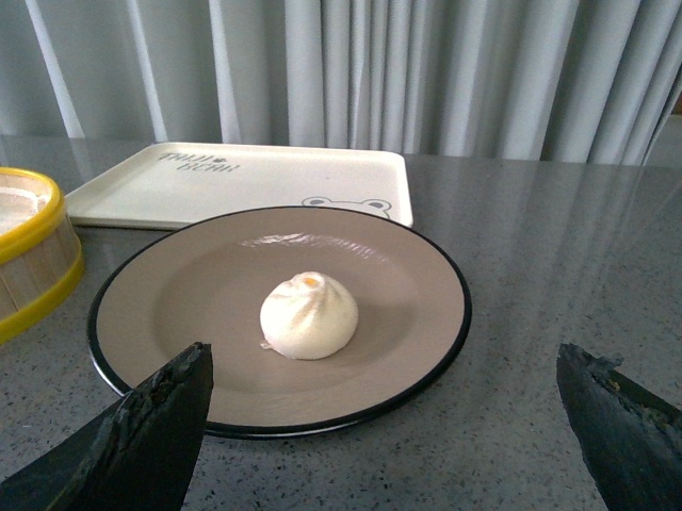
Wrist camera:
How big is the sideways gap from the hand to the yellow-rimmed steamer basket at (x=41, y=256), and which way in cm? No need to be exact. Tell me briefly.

Best guess: 22 centimeters left.

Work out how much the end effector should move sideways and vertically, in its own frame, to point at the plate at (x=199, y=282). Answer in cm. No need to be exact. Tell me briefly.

It's 11 centimeters left and 10 centimeters down.

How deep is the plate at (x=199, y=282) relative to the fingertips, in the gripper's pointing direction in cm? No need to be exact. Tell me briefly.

Estimated 18 centimeters.

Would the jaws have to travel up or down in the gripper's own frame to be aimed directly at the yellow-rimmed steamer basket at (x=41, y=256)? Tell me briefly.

The gripper should go down.

